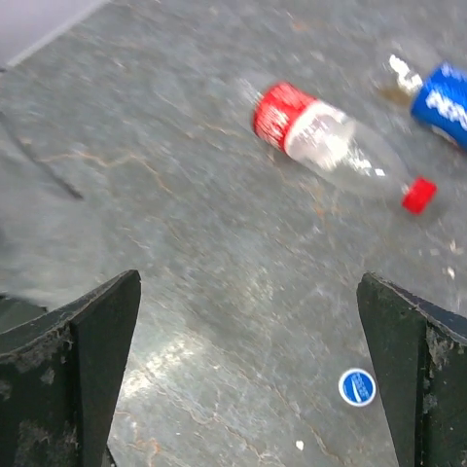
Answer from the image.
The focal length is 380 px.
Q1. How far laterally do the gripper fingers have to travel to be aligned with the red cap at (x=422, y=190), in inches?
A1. right 6.0 inches

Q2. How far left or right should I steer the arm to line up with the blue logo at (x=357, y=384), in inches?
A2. right 3.6 inches

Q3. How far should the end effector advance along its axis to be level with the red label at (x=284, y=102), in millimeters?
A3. ~252 millimeters

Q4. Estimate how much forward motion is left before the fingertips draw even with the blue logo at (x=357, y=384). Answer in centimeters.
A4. ~2.5 centimeters

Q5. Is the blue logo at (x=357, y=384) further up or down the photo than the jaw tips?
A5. down

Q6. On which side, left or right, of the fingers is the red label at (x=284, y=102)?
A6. right

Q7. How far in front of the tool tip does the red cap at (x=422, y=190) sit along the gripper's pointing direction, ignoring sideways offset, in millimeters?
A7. ~157 millimeters

